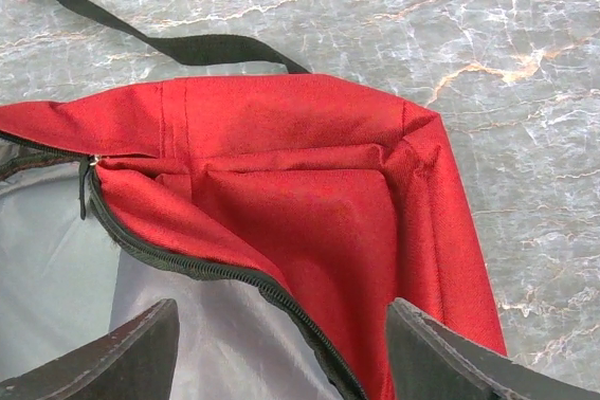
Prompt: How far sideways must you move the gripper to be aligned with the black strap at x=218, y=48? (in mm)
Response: Left: 50 mm.

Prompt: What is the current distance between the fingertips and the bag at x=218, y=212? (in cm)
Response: ~17.5 cm.

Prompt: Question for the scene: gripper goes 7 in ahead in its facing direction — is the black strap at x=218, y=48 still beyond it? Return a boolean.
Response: True

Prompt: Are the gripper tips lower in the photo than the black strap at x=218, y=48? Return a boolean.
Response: True.

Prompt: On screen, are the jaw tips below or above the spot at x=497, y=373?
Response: Above.

